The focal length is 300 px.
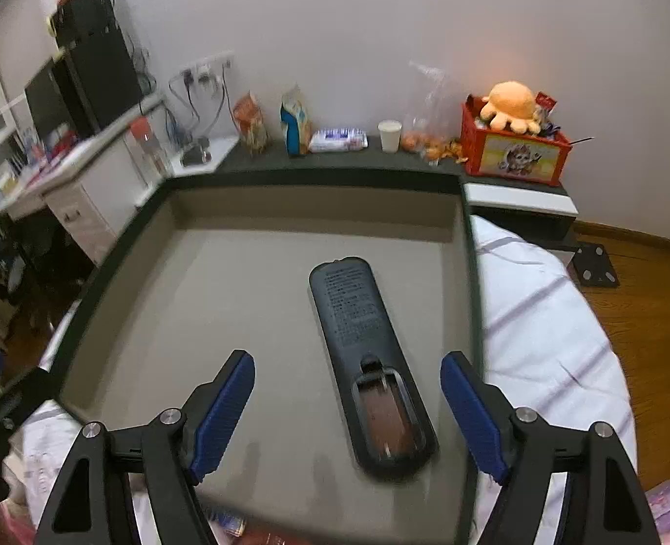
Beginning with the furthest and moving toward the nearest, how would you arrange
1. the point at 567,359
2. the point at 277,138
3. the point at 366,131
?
the point at 277,138
the point at 366,131
the point at 567,359

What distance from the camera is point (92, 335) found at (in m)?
0.188

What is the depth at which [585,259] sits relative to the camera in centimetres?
101.5

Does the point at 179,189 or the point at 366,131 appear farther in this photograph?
the point at 366,131

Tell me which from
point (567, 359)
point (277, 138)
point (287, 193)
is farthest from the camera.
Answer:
point (277, 138)

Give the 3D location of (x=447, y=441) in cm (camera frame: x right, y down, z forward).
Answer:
(6.4, 9.7, 14.5)

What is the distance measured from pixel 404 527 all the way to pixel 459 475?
0.043 m

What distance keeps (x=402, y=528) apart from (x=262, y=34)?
1157 mm

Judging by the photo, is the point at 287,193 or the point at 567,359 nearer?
the point at 567,359

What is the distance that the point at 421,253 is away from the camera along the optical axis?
234mm

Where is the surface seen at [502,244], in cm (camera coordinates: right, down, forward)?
(14.4, -2.5, 23.0)

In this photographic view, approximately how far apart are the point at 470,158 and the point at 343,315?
0.824 m

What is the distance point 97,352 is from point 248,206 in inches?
7.63

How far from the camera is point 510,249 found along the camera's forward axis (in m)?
0.226

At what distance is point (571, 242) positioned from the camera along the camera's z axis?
756mm

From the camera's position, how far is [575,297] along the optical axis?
0.613 ft

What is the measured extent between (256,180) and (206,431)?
223mm

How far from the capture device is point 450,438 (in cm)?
14.5

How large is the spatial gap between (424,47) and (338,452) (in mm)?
1015

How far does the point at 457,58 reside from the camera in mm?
714

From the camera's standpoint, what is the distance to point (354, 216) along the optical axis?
25.3 centimetres

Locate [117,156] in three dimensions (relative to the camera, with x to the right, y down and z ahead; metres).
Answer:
(-0.759, -0.406, 0.791)

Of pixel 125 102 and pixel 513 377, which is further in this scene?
pixel 125 102
